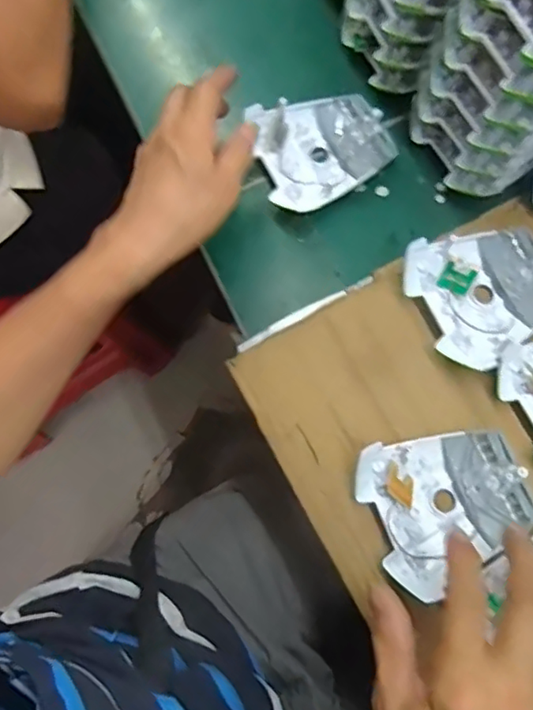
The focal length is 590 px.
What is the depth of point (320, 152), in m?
0.47
